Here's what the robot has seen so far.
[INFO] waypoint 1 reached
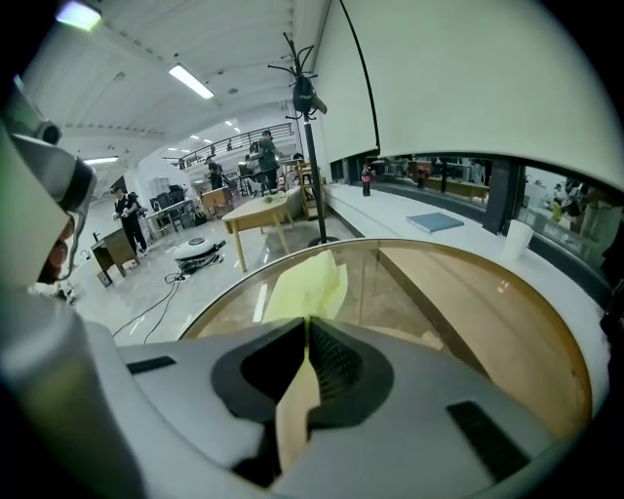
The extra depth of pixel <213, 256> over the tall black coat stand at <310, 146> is 0.46 m.
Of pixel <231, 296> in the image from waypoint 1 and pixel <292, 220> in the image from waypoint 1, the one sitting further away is pixel <292, 220> in the image from waypoint 1.
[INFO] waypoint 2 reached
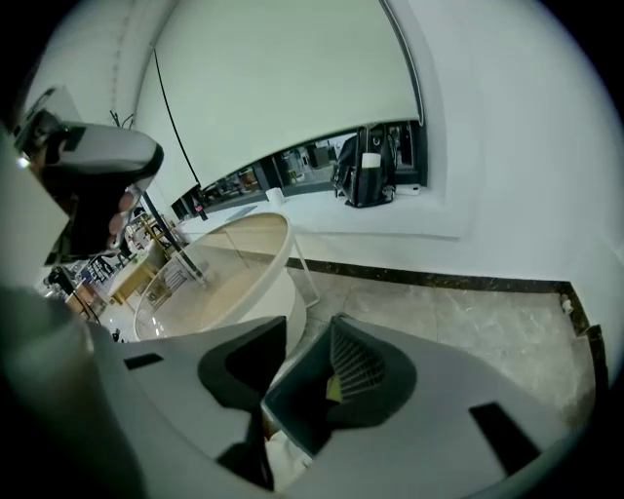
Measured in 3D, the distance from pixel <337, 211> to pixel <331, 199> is 0.15 m.
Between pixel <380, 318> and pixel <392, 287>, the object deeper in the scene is pixel <392, 287>.
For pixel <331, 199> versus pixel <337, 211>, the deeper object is pixel <331, 199>.
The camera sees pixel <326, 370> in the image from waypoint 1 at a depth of 0.08 m.
